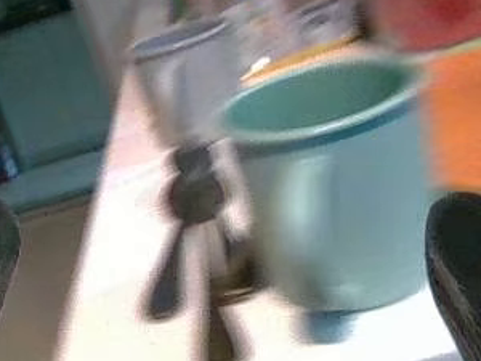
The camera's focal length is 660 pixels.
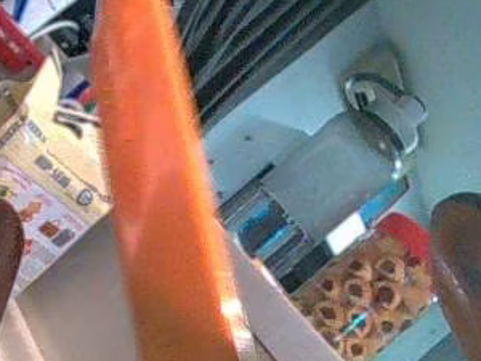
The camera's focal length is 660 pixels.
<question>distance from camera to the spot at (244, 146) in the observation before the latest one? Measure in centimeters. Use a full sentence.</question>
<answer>The range from the camera to the spot at (244, 146) in the observation before the latest one is 24.3 centimeters.</answer>
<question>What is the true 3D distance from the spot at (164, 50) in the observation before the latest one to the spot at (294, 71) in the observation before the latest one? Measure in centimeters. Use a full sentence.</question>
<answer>The segment joining the spot at (164, 50) in the observation before the latest one and the spot at (294, 71) in the observation before the latest one has a length of 17.8 centimeters.</answer>
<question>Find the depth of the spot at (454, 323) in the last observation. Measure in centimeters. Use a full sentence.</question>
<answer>Measured from the camera, the spot at (454, 323) in the last observation is 10.1 centimeters away.</answer>
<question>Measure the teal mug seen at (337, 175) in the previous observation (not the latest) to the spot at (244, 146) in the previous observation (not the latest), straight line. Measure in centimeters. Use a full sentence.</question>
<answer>The actual distance between the teal mug seen at (337, 175) in the previous observation (not the latest) and the spot at (244, 146) in the previous observation (not the latest) is close to 3.5 centimeters.</answer>
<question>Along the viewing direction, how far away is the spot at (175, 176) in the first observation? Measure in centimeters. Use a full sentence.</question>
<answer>Along the camera's viewing axis, the spot at (175, 176) in the first observation is 40.7 centimeters out.</answer>
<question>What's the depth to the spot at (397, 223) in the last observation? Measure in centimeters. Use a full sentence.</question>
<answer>The camera sees the spot at (397, 223) in the last observation at a depth of 66.4 centimeters.</answer>
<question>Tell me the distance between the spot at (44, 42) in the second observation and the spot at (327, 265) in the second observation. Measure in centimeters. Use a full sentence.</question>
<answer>Measured point to point, the spot at (44, 42) in the second observation and the spot at (327, 265) in the second observation are 38.7 centimeters apart.</answer>
